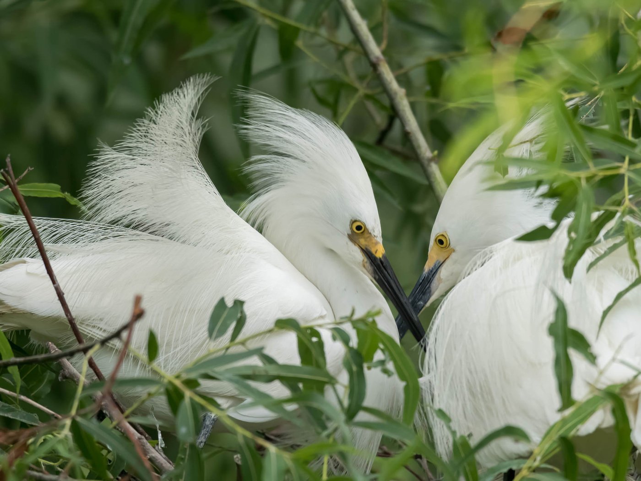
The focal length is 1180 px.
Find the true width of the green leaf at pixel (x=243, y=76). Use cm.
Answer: 1.8 centimeters.
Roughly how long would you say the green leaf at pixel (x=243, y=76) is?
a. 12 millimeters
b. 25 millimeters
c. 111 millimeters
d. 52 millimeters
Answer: c
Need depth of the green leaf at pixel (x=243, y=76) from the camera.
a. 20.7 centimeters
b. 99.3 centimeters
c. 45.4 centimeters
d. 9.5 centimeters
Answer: b
